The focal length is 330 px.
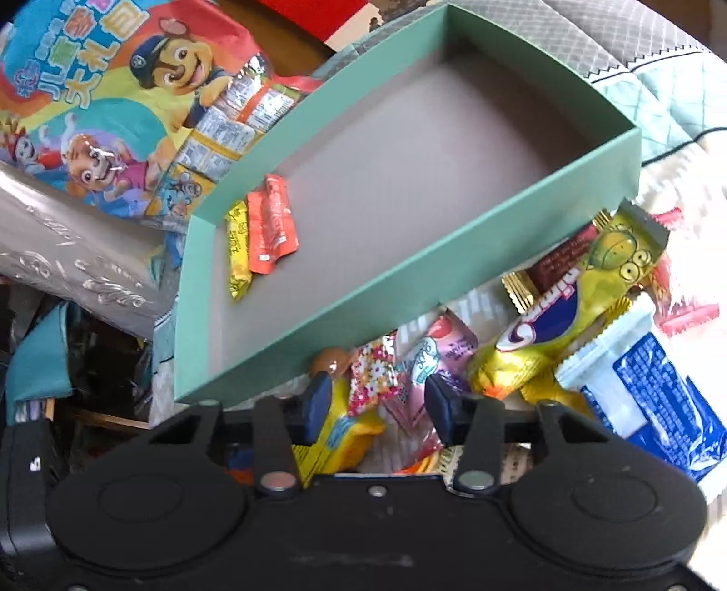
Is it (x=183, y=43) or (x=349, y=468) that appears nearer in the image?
(x=349, y=468)

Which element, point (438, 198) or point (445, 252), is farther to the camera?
point (438, 198)

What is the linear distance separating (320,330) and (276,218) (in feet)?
0.535

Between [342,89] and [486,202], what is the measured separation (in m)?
0.202

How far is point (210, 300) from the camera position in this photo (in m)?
0.341

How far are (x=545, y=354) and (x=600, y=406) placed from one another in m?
0.032

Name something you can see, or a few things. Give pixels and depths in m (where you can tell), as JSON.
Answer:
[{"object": "grey floor", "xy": [409, 181], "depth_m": 0.236}, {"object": "blue-white packet", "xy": [649, 395]}, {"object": "flowered candy", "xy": [373, 377], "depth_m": 0.189}, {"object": "brown lollipop", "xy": [329, 358], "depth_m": 0.201}, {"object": "yellow-green bag", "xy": [590, 291], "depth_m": 0.106}, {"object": "quilted cloth", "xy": [658, 100]}]

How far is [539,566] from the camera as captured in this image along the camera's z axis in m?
0.034

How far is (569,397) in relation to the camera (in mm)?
119

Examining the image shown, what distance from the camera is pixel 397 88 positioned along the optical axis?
0.287 meters

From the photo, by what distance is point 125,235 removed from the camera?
560 millimetres

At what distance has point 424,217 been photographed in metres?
0.217

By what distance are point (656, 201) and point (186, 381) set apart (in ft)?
1.236

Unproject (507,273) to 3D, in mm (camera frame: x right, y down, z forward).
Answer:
(71, -15, 174)

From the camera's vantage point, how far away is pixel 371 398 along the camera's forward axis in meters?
0.182

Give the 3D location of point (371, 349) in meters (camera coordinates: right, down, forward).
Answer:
(-0.003, 0.029, 0.199)

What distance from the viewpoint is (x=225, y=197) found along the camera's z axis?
0.364 meters

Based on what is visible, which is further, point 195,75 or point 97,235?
point 97,235
